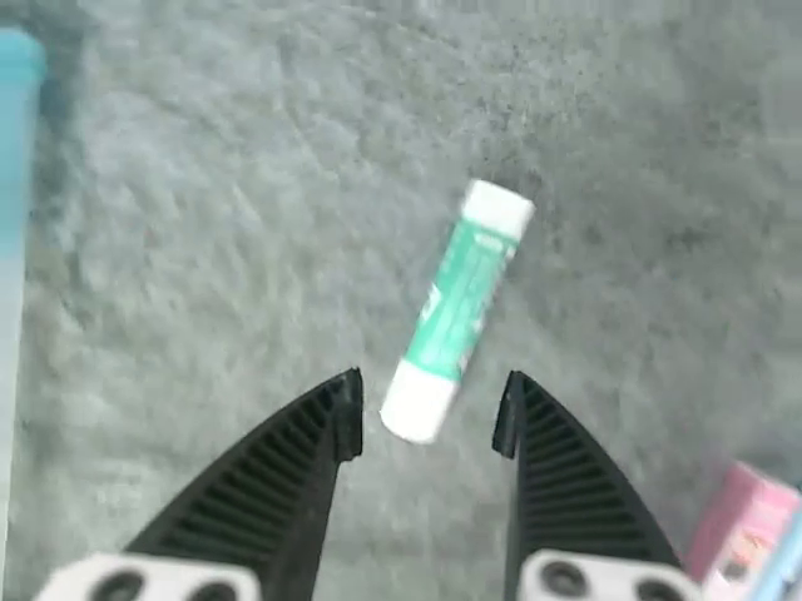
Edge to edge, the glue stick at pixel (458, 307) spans 2.1 centimetres.
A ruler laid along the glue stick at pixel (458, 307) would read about 9.2 centimetres.
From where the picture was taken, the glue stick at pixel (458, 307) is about 19.1 centimetres away.
